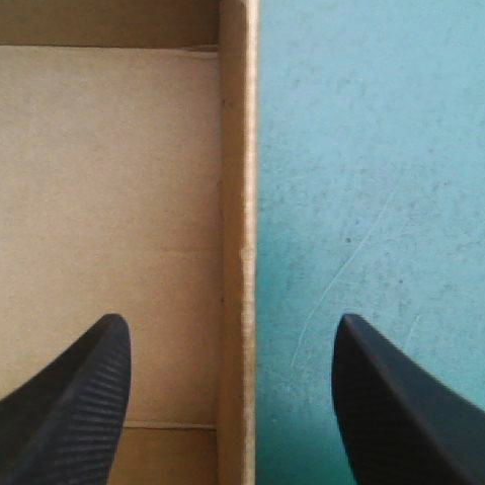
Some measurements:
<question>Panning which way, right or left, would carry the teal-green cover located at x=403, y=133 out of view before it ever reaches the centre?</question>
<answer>left</answer>
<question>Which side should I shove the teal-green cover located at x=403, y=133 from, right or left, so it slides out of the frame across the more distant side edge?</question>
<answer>right</answer>
